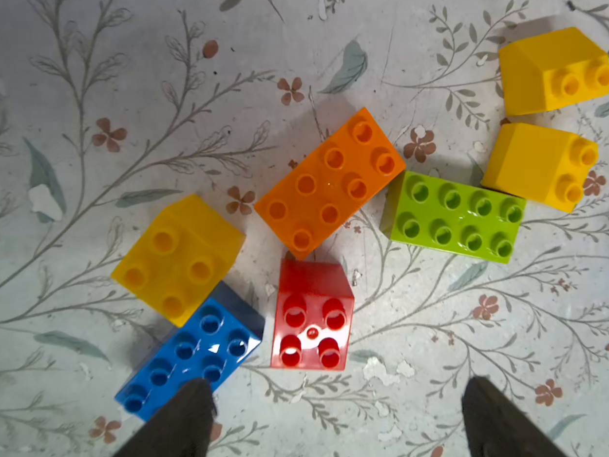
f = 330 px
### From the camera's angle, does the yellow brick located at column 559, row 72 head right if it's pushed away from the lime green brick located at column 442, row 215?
Yes.

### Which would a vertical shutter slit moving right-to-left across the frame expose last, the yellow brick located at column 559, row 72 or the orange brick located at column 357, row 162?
The orange brick.

